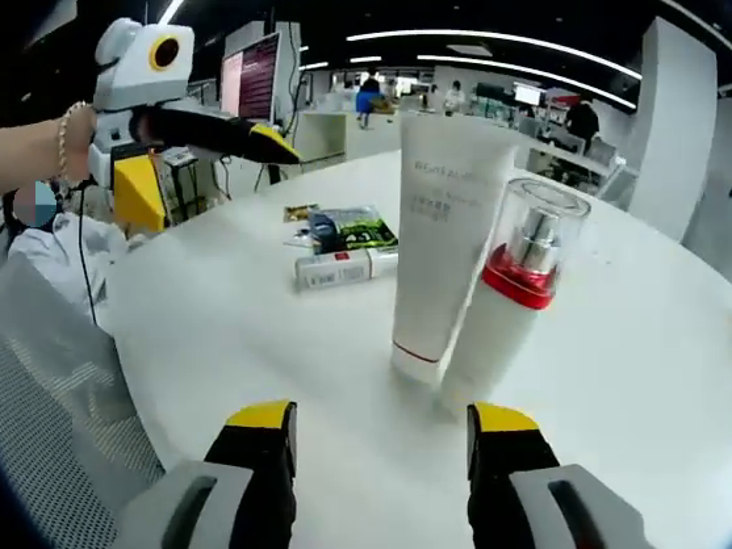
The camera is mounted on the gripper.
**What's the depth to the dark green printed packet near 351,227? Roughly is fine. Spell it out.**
Forty-one centimetres

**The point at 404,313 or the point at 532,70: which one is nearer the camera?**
The point at 404,313

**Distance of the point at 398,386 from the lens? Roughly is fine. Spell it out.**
Twenty-one centimetres

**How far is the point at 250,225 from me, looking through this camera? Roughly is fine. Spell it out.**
Forty-four centimetres

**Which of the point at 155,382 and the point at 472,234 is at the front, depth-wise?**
The point at 472,234

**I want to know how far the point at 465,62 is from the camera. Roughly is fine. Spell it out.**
Four hundred twenty-two centimetres

